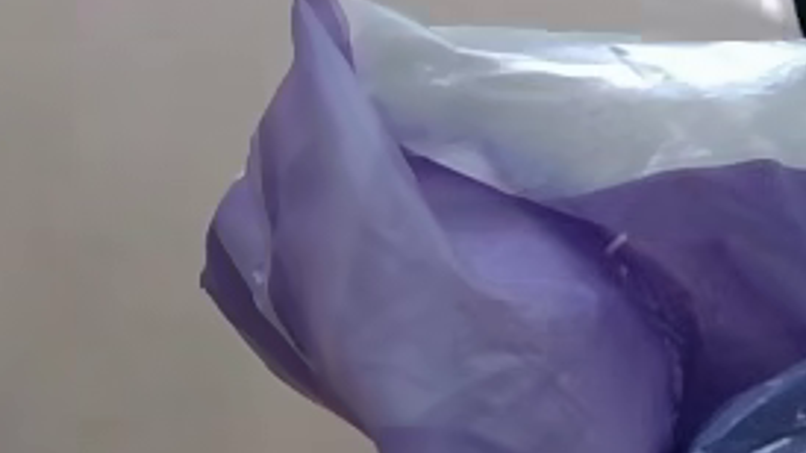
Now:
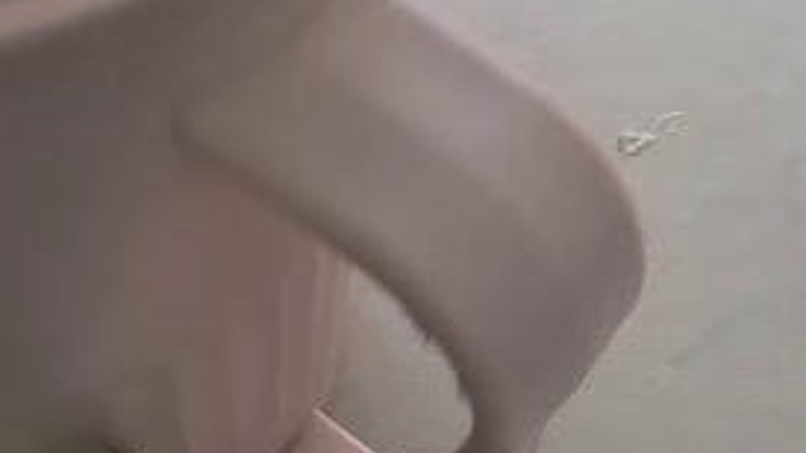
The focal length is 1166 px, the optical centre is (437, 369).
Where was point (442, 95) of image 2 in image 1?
out of view
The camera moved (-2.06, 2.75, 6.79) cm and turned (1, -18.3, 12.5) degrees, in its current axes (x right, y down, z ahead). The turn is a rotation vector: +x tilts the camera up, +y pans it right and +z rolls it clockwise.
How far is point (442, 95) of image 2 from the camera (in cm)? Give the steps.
Same point in image 1: out of view, so can't triangulate
Depth by eye ≈ 7.7 cm
